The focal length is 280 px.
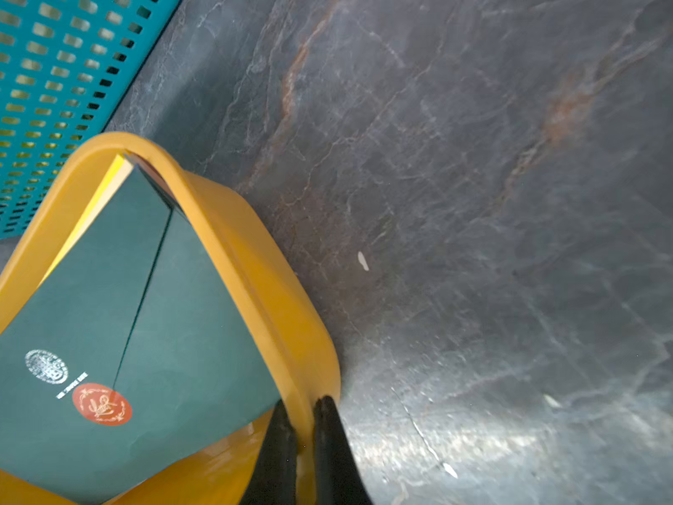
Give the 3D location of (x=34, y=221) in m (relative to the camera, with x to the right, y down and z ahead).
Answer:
(-0.154, -0.015, 0.127)

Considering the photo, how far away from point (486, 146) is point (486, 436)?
0.106 meters

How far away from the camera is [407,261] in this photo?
12.8 cm

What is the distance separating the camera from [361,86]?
5.08 inches

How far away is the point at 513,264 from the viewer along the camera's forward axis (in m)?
0.113

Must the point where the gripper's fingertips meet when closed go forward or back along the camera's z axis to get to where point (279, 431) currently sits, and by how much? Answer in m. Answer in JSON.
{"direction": "back", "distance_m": 0.020}

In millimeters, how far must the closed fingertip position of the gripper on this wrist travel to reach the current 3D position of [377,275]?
63

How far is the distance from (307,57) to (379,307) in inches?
4.66

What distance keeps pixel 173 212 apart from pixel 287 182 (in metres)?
0.060

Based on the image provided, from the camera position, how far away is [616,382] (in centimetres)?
10.5

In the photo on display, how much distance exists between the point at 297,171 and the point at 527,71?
97 mm

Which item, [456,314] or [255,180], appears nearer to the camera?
[456,314]

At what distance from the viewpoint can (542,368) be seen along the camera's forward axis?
0.368 feet

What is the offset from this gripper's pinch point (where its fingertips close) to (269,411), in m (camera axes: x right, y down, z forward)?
(-0.025, 0.027, 0.050)

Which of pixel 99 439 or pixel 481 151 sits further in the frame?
pixel 99 439

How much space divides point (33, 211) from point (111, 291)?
21.2 cm

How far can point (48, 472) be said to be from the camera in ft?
0.536

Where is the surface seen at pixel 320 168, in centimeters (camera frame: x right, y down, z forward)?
(-0.9, -3.9, 14.0)

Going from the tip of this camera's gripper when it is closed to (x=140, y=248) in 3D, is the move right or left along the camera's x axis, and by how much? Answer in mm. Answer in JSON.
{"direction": "left", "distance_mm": 73}

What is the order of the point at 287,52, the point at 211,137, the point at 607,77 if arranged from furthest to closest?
the point at 211,137 → the point at 287,52 → the point at 607,77

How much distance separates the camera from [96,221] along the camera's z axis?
109 millimetres

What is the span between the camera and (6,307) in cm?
14.3

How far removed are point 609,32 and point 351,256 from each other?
11.0 cm

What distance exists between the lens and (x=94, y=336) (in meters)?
0.128

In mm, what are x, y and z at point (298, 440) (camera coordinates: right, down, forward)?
(-12, 51, 82)

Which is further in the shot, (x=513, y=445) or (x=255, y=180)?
(x=255, y=180)

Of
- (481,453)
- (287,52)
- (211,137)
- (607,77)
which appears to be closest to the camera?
(607,77)
